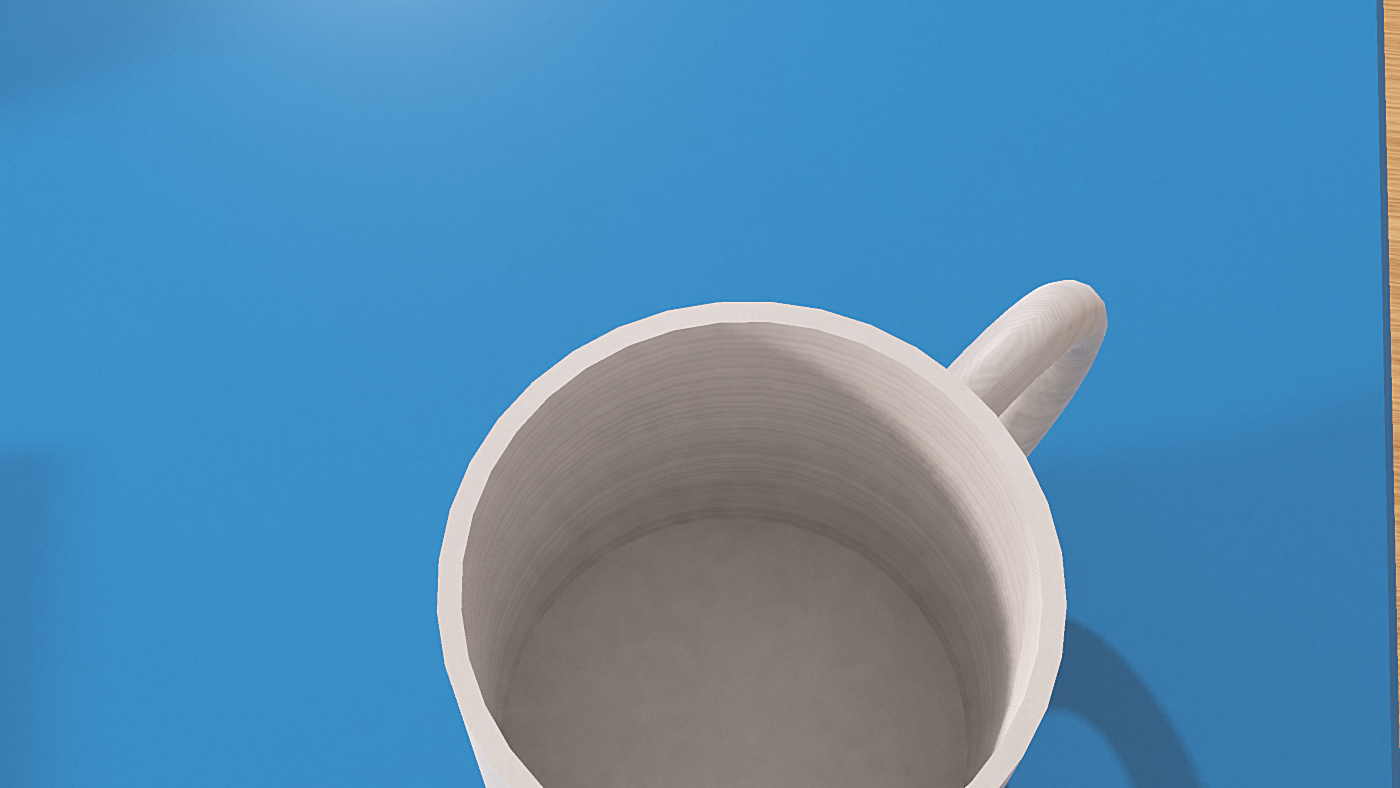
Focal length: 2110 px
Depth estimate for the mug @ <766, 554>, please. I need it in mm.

About 342 millimetres from the camera.

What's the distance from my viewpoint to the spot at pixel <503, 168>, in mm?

The camera is 376 millimetres from the spot at pixel <503, 168>.

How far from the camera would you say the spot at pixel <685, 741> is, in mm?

Roughly 329 millimetres.

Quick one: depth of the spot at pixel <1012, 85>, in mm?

384 millimetres.

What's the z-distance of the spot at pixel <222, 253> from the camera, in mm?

The depth is 368 millimetres.

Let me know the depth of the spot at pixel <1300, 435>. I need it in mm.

Around 357 millimetres.

